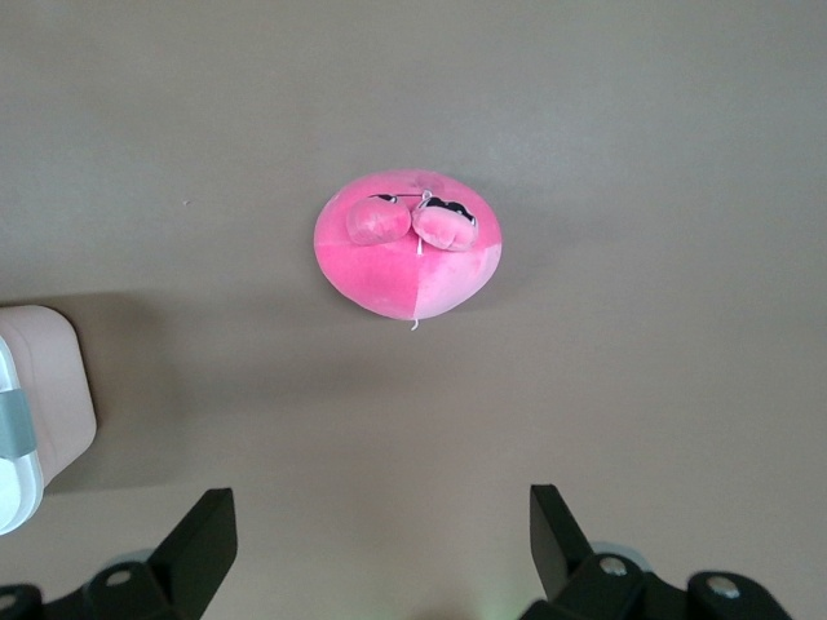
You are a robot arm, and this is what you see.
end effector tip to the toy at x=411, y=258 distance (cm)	29.4
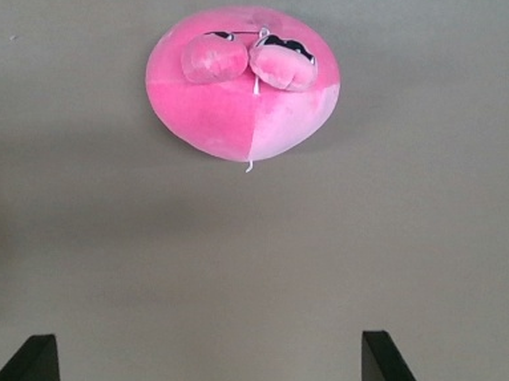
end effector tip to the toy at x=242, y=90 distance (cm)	29.2
